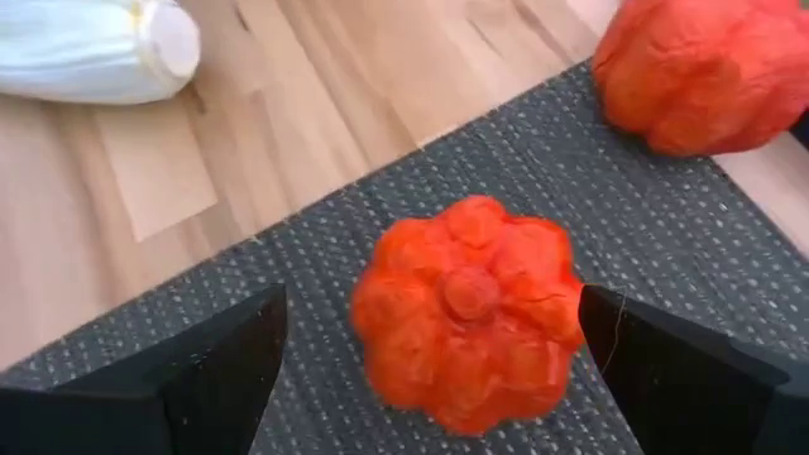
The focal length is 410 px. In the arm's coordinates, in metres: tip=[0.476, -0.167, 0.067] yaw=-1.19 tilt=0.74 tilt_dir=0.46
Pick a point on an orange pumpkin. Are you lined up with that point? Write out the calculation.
Orange pumpkin: at (468, 310)
Spot straight below the gripper: (441, 306)
Offset right in the picture ≈ 0.007 m
Offset up in the picture ≈ -0.001 m
Picture right, in the arm's axes = (cos(yaw), sin(yaw)) = (cos(-1.19), sin(-1.19)) = (0.372, -0.928)
Picture up, in the arm's axes = (-sin(yaw), cos(yaw)) = (0.928, 0.372)
Move = offset right * picture right + offset up * picture up = 0.007 * (0.372, -0.928) + (-0.001) * (0.928, 0.372) = (0.002, -0.007) m
Goal = tip + move = (0.476, -0.167) + (0.002, -0.007) = (0.478, -0.174) m
Length of the move = sqrt(0.002^2 + (-0.007)^2) = 0.007 m
Lined up (within 0.02 m)? 0.007 < 0.02, so yes
